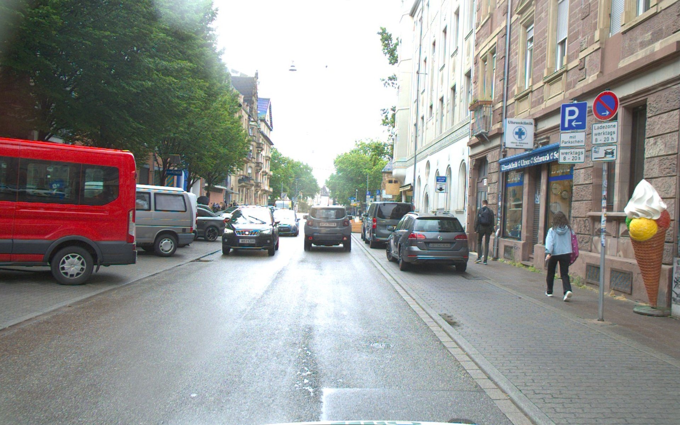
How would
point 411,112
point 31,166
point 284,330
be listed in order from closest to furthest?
point 284,330
point 31,166
point 411,112

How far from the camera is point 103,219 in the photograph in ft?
35.0

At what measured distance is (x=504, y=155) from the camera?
63.1 feet

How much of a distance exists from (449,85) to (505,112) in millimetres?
10175

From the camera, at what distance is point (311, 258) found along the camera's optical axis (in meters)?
18.3

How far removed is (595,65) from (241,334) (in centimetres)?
988

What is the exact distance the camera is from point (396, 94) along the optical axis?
45797mm

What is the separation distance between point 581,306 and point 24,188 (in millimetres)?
9691

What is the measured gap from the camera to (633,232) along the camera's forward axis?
902 centimetres

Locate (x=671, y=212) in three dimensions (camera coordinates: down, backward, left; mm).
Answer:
(50, -8960, -5108)

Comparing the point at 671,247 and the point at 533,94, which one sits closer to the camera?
the point at 671,247

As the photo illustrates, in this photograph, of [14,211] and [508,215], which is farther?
[508,215]

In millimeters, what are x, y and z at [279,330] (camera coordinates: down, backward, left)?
(1463, -7211, 827)

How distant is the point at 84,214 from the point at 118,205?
60 centimetres

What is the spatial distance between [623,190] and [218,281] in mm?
8358

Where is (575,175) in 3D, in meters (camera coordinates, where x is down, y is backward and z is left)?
(-0.75, -13.27, -5.34)

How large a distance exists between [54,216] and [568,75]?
39.4 ft

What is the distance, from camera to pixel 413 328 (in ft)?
24.6

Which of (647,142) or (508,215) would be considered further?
(508,215)

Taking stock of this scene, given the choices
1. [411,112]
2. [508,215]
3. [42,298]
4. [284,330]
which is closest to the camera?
[284,330]

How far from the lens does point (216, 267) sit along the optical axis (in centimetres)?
1467

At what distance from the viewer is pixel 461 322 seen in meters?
8.04

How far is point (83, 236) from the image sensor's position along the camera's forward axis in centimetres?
1046
